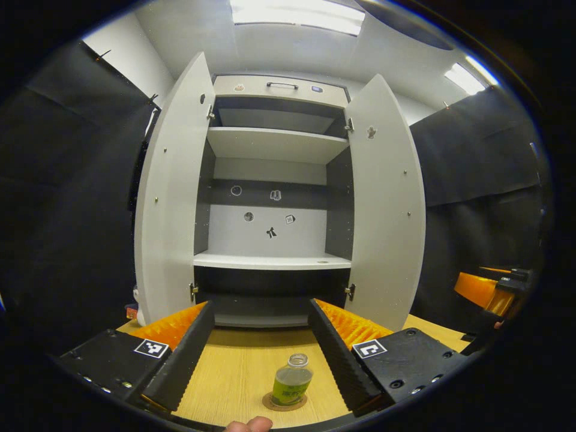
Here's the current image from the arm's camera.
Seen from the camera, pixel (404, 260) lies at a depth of 33 cm.
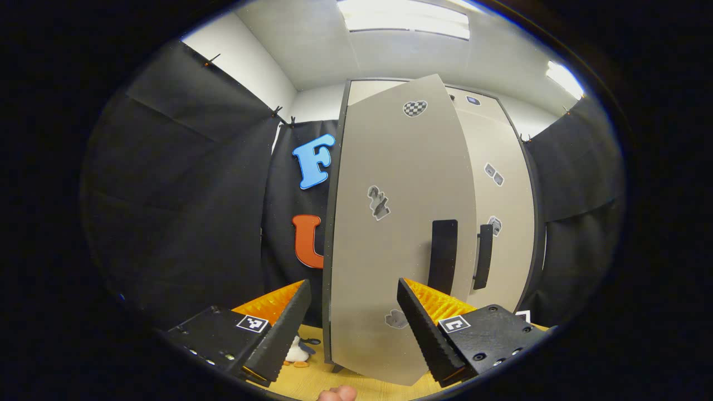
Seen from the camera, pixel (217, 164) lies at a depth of 56 cm.
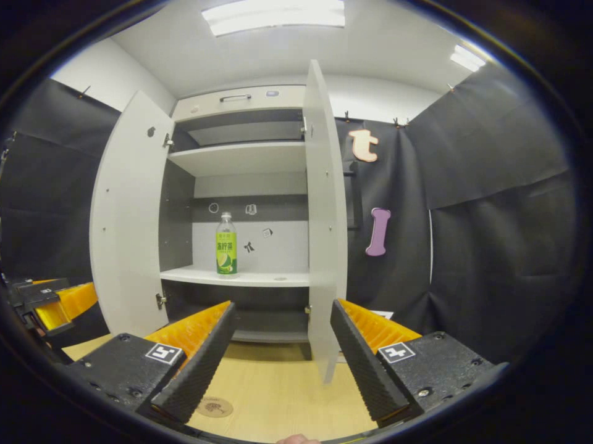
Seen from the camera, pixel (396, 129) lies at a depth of 110 cm.
